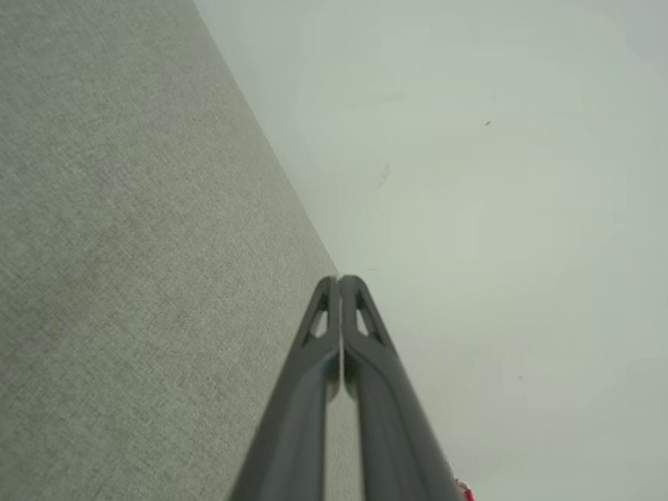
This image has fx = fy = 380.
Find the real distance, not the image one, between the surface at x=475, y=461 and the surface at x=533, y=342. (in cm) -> 44.3cm
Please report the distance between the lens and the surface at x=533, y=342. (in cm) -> 72.2cm
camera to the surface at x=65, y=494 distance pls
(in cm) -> 12.1cm
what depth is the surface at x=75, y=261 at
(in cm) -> 14.4cm
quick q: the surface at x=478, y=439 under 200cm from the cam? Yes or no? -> yes
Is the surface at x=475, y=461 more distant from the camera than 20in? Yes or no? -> yes
